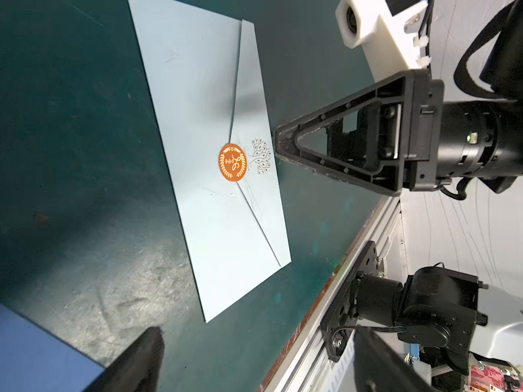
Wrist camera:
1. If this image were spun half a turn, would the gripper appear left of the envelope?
yes
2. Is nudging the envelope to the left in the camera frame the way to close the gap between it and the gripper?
no
